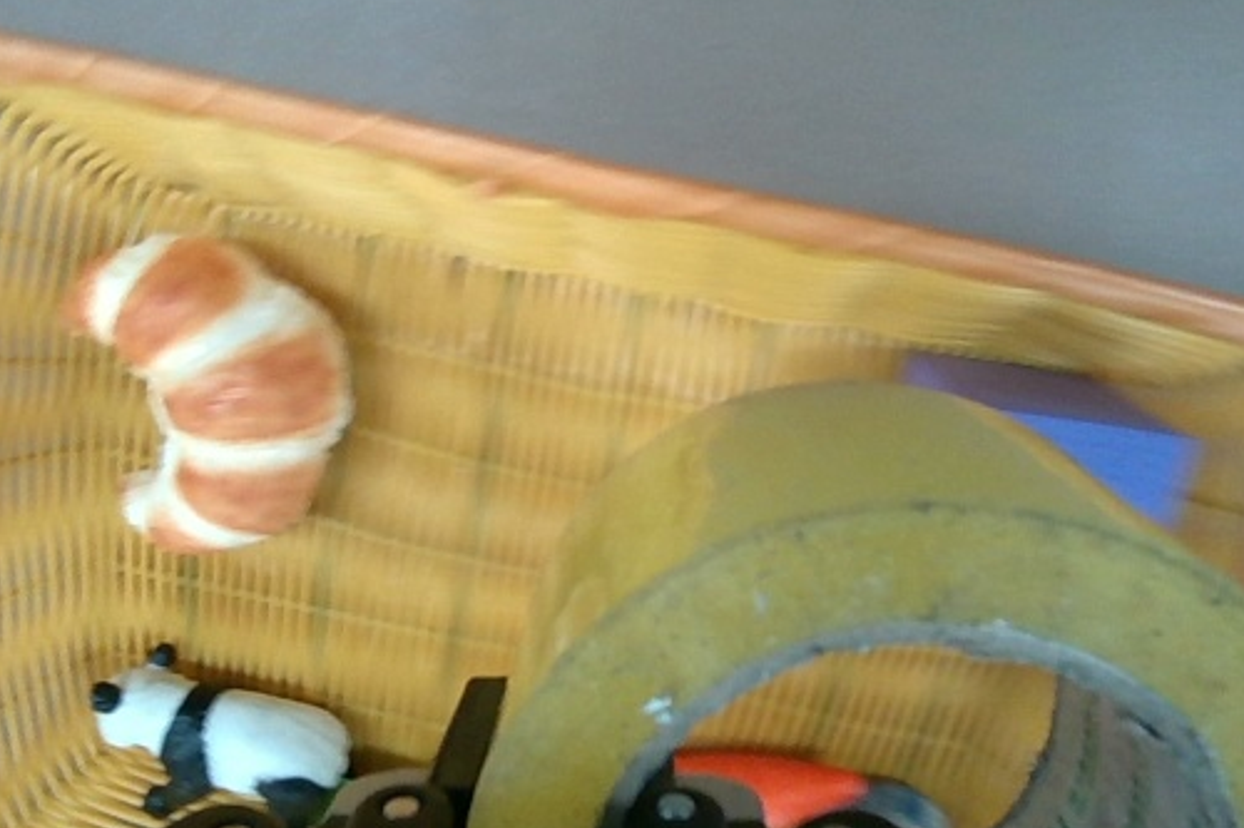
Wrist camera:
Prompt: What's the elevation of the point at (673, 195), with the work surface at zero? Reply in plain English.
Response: The point at (673, 195) is 2.6 inches above the work surface.

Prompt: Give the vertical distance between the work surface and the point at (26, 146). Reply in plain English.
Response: The point at (26, 146) is 1.3 inches above the work surface.

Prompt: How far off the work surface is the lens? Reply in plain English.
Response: The lens's height over the work surface is 12.4 inches.

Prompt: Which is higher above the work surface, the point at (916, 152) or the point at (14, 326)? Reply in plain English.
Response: The one that's higher is the point at (14, 326).

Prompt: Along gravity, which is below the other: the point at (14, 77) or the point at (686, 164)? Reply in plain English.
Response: Of the point at (14, 77) and the point at (686, 164), the point at (686, 164) is lower.

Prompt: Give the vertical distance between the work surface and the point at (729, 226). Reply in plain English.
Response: The point at (729, 226) is 2.5 inches above the work surface.

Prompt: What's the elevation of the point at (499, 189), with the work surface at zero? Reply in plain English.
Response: Relative to the work surface, the height of the point at (499, 189) is 2.2 inches.

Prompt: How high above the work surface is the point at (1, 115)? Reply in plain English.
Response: The point at (1, 115) is 1.6 inches above the work surface.

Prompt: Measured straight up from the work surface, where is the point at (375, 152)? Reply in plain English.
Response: Measured up from the work surface, the point at (375, 152) is at 2.4 inches.

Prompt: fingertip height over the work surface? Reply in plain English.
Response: The tool tip's height over the work surface is 6.8 inches.

